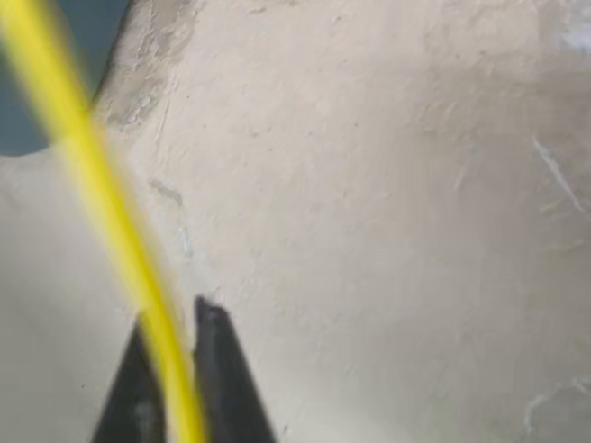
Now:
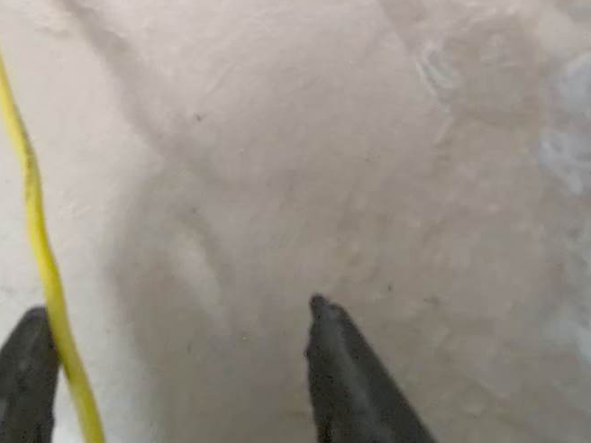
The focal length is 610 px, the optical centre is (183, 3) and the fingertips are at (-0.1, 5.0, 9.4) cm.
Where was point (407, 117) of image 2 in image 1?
out of view
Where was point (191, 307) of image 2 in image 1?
[356, 104]
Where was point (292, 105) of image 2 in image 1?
out of view
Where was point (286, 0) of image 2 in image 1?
out of view
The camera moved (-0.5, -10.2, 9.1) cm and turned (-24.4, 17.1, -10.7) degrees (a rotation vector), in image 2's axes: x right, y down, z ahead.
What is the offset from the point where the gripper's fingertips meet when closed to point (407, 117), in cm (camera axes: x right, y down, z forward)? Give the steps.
Same point in image 1: out of view, so can't triangulate
Estimated depth ≈ 10.7 cm
Right of the camera = (x - centre x) · depth / focal length = (407 - 183) · 10.7 / 610 = 3.9 cm
Down from the camera = (y - centre y) · depth / focal length = (117 - 3) · 10.7 / 610 = 2.0 cm
Offset = (right, down, depth) - fingertips = (3.9, 2.0, 10.7) - (-0.1, 5.0, 9.4) = (4.0, -3.0, 1.3) cm
Would the fingertips close on that exact spot? no
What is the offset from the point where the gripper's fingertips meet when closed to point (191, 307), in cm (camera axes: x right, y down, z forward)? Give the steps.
Same point in image 1: (356, 104)
Lens distortion: small
Corrected for the turn = (356, 104) rotated by (24.4, -17.1, 10.7) degrees = (172, -147)
Disparity in y = -147 - 307 = -454 px
Pixels from centre = -147 - 3 = -150 px
Depth = (focal length · move down - pixels from centre · move ahead) / disparity = (610 · (-10.2) - (-150) · 9.1) / (-454) = (-6222 - (-1365)) / (-454) = -4857 / (-454) = 10.7 cm
Right of the camera ≈ 0.1 cm
Down from the camera ≈ 5.0 cm
Offset = (right, down, depth) - fingertips = (0.1, 5.0, 10.7) - (-0.1, 5.0, 9.4) = (0.2, 0.0, 1.3) cm
Would the fingertips close on that exact spot? maybe
